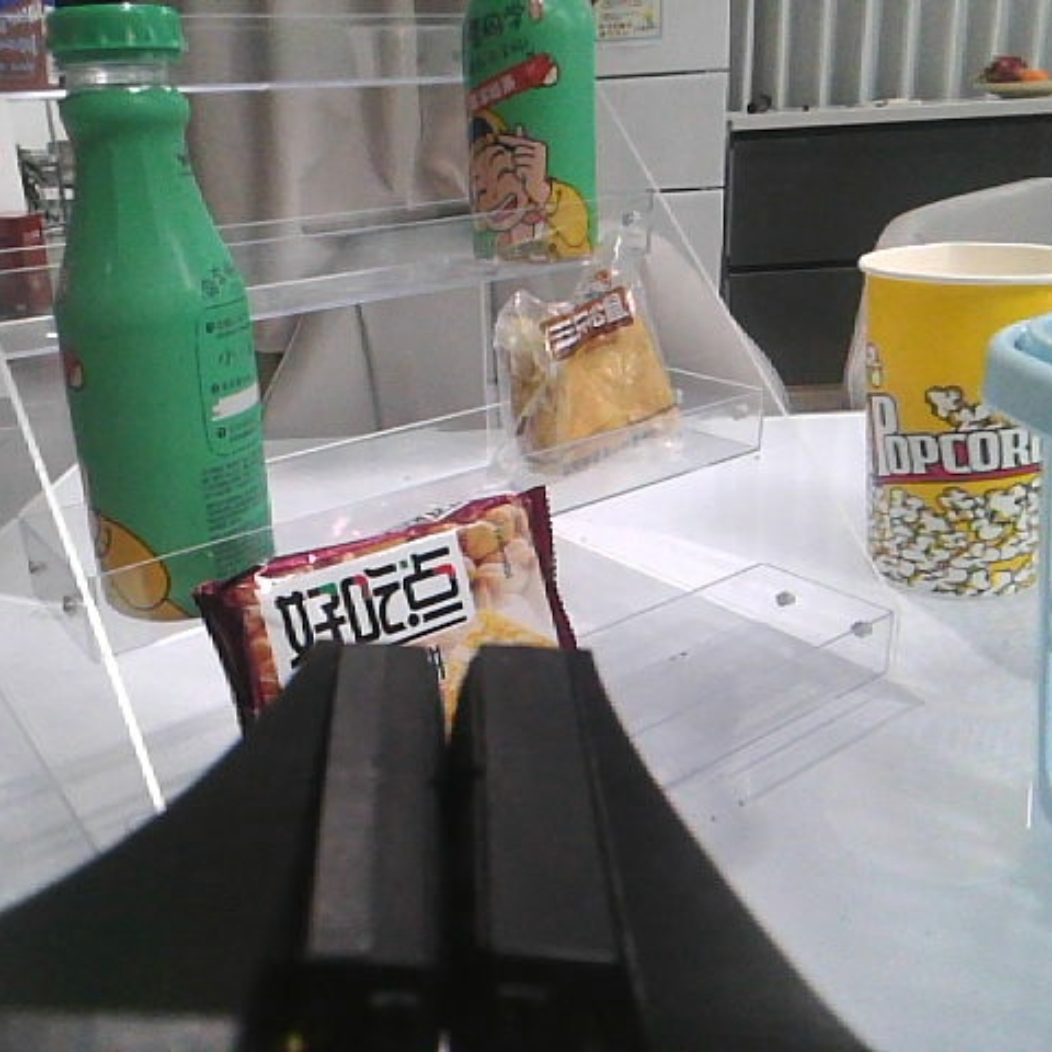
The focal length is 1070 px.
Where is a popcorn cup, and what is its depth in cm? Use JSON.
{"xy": [956, 470], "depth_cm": 55.9}
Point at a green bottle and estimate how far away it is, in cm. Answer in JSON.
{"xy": [152, 294], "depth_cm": 34.9}
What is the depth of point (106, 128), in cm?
34.1
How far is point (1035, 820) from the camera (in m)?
0.411
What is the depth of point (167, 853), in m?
0.076
